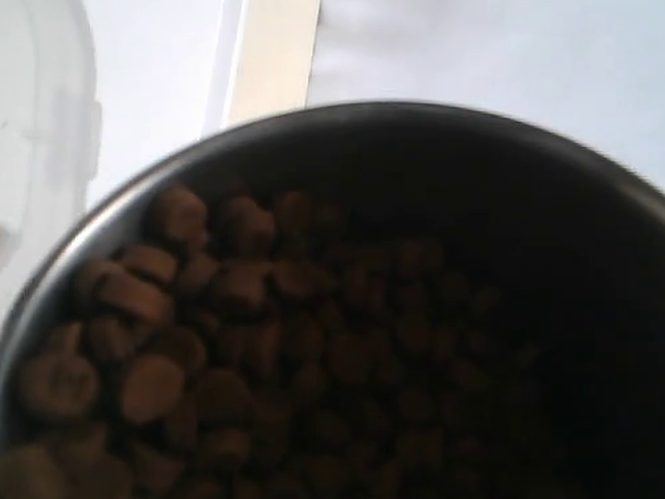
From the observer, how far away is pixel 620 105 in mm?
482

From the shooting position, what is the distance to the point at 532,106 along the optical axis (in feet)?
1.670

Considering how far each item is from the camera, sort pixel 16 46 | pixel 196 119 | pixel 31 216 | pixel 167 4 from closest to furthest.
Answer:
pixel 16 46 < pixel 31 216 < pixel 167 4 < pixel 196 119

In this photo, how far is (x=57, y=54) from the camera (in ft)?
1.059

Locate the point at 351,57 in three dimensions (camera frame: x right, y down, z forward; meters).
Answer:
(0.016, -0.168, 0.571)

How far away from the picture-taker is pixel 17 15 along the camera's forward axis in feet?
0.974

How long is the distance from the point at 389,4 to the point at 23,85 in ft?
1.099

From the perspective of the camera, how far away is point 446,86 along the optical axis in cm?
53.7

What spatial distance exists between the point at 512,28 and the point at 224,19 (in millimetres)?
225

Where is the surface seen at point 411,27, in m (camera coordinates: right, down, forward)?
(0.067, -0.186, 0.544)

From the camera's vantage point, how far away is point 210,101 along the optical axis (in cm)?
45.3

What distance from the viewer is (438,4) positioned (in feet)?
1.745

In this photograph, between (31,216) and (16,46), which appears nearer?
(16,46)

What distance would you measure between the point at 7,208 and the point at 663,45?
0.438m

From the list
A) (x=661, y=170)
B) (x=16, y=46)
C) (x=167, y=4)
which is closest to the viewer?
(x=16, y=46)

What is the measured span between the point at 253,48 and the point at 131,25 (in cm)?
13.7

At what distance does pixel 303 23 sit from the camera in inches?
21.97

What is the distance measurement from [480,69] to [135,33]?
27.7cm

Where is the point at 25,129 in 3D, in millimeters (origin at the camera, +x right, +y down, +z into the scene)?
(-144, -57, 315)

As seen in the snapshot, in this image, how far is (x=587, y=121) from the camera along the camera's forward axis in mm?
493

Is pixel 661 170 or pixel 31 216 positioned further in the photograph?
pixel 661 170
